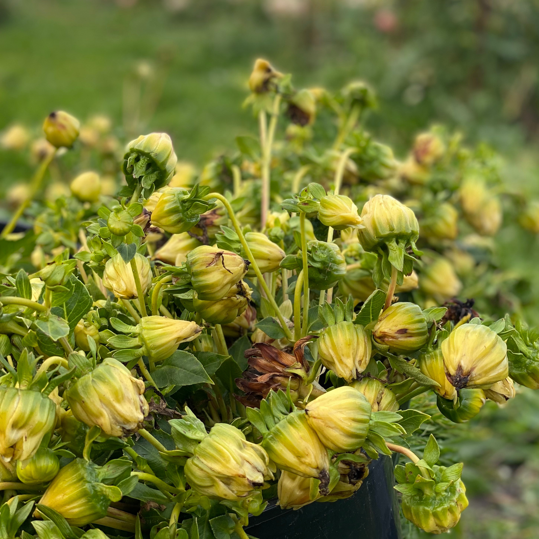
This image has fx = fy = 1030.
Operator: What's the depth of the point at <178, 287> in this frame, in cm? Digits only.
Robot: 54.0
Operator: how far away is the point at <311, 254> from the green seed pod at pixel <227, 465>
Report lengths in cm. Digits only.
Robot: 13.9
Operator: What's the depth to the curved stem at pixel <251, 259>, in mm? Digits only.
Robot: 550
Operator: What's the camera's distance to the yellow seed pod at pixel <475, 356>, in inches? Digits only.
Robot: 19.9
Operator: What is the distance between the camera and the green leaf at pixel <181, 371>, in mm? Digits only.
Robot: 533
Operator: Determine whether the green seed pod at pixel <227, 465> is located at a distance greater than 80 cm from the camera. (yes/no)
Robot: No.
